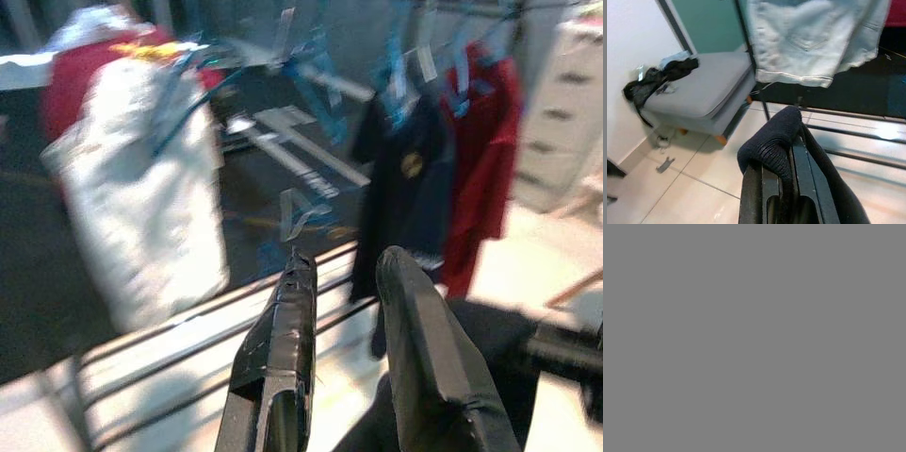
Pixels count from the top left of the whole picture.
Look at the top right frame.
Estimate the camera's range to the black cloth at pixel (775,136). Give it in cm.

Roughly 8.0 cm

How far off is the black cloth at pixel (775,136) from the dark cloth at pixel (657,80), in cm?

Roughly 120.9 cm

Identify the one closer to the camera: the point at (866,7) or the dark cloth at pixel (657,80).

The point at (866,7)

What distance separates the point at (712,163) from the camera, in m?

Roughly 1.039 m

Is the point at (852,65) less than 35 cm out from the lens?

No

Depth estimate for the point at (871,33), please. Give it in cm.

Roughly 47.0 cm

